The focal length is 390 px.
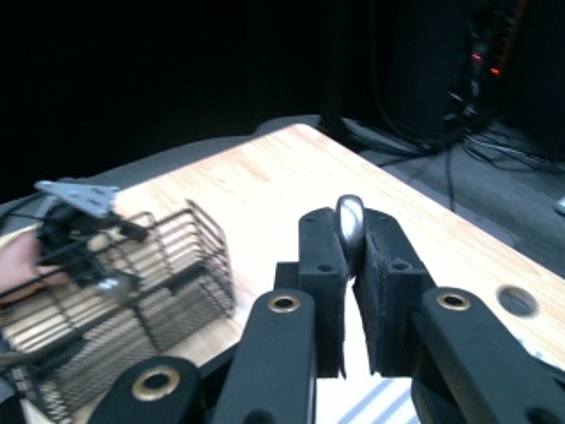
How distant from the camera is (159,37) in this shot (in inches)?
51.82

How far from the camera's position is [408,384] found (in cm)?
40.2

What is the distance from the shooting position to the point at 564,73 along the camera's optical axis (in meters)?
1.56

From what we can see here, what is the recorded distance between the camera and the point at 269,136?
2.612 ft

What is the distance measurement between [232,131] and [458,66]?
3.330ft

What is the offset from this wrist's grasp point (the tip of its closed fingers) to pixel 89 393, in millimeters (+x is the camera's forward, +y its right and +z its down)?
(300, -216, 181)

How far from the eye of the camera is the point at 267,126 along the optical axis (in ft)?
6.01

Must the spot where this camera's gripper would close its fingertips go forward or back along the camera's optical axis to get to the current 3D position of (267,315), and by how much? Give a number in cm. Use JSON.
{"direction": "back", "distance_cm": 4.6}

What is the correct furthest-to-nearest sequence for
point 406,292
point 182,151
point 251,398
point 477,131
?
point 477,131, point 182,151, point 406,292, point 251,398

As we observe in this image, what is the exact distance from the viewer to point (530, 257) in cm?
136.8

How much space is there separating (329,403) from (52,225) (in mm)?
365

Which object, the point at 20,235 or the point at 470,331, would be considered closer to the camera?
the point at 470,331

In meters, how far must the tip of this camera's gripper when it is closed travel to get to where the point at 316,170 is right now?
0.60

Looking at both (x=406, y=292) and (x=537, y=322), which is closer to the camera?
(x=406, y=292)

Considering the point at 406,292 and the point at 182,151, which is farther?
the point at 182,151

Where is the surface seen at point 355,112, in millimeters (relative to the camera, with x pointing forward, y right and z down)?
(1889, 367, -497)

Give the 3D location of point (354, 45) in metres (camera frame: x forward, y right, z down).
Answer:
(1.646, 0.313, -0.726)

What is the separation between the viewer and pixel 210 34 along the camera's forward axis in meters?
1.40

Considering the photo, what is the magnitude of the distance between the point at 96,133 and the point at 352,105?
1.13m

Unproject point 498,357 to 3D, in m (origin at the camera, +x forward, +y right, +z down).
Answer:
(0.052, 0.031, 0.021)

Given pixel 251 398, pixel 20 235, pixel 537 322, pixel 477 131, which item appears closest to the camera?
pixel 251 398

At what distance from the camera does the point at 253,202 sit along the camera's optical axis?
641 millimetres

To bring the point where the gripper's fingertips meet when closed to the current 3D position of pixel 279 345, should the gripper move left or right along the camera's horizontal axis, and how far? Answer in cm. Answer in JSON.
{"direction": "left", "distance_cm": 1.8}

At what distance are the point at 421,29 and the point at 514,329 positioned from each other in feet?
4.61

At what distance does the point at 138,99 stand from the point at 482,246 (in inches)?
49.42

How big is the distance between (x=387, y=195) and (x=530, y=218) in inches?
48.48

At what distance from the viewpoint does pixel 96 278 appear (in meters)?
0.47
